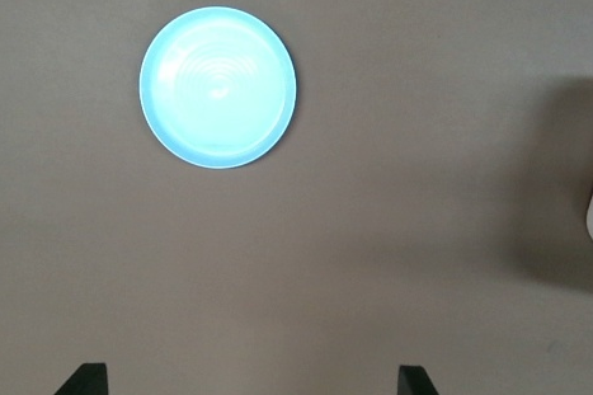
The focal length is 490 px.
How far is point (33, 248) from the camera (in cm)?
64.6
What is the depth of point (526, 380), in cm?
64.8
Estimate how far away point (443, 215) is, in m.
0.610
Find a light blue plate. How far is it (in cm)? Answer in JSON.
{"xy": [219, 80], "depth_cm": 58.3}
